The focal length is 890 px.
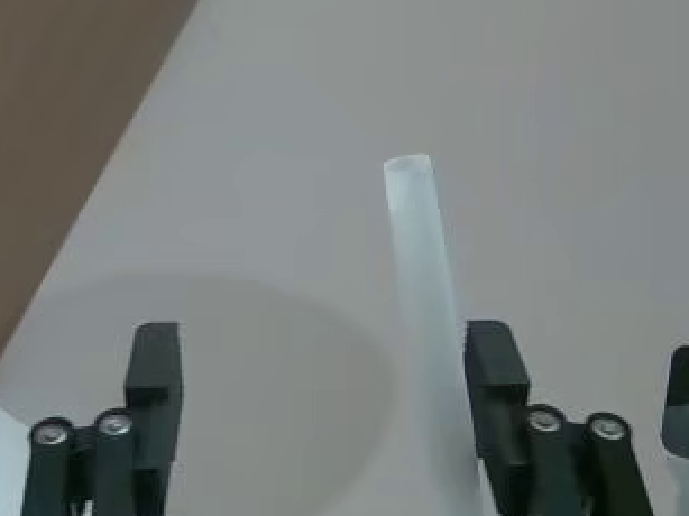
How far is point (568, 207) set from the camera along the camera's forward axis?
0.760m

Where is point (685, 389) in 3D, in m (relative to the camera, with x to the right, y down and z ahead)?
(0.122, 0.047, 0.330)

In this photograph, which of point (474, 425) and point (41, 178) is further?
point (41, 178)

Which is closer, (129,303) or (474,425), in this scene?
(474,425)

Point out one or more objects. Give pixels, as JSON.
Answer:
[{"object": "straw", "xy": [414, 265]}]

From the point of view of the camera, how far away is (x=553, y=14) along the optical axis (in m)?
0.757

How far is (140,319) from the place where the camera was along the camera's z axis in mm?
808

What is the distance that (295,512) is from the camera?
79.5 cm

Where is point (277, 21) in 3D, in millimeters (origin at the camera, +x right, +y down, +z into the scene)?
(-61, -215, 786)

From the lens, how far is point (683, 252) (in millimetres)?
746

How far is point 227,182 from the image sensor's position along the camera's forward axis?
795 mm

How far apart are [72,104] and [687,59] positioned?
0.508 m

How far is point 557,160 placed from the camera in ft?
2.494

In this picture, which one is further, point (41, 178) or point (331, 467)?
point (331, 467)

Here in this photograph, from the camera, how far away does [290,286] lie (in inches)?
31.14

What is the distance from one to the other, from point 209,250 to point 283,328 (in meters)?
0.097

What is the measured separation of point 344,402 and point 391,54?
1.012 ft

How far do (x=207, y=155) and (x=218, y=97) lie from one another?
0.054m
